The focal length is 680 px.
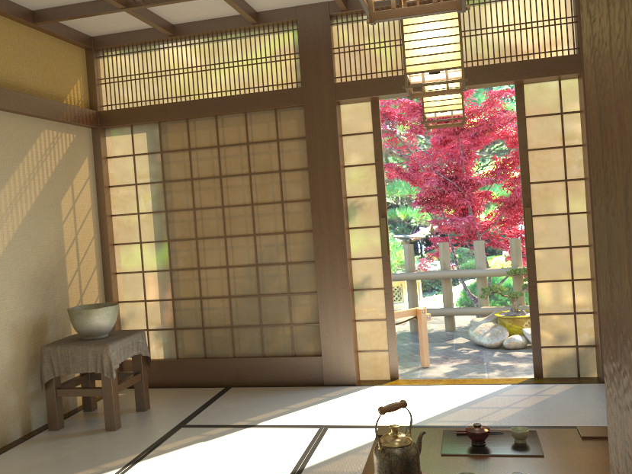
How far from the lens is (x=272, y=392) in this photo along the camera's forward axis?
5.27 m

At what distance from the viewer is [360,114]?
5.40m

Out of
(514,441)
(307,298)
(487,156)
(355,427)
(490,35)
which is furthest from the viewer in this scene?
(487,156)

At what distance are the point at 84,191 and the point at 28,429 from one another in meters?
1.92

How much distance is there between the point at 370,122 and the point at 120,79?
2.17 m

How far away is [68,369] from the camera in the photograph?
4.56m

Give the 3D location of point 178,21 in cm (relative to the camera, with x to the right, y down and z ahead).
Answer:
(-112, -174, 542)

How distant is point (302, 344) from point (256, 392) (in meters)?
0.54

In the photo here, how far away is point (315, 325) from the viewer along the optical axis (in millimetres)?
5446

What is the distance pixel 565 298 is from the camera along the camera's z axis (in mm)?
5142

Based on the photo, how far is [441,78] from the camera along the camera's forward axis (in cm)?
272

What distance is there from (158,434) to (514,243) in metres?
4.79

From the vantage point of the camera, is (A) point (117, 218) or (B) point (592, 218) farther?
(A) point (117, 218)

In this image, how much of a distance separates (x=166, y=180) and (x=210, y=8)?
57.2 inches

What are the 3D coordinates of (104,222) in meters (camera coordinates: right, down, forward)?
(-1.80, -0.13, 5.70)

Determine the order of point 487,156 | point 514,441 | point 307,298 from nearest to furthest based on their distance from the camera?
1. point 514,441
2. point 307,298
3. point 487,156

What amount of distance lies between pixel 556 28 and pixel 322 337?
2.90m

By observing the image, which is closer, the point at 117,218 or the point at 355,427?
the point at 355,427

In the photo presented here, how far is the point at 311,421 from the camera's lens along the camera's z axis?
176 inches

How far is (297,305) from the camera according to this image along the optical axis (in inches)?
215

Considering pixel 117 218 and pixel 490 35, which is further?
pixel 117 218

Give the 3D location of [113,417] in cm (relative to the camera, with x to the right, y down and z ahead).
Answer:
(-136, 122, 453)

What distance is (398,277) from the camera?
310 inches
